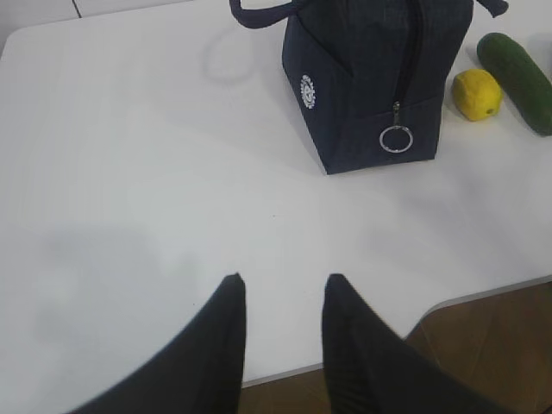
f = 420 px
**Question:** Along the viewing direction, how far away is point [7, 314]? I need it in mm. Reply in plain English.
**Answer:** Point [7, 314] sits about 380 mm away.

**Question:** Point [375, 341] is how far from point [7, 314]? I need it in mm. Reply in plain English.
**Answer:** approx 401 mm

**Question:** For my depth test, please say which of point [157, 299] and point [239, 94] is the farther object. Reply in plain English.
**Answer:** Point [239, 94] sits farther back.

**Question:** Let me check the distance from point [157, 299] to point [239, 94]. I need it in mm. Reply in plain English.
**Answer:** Approximately 285 mm.

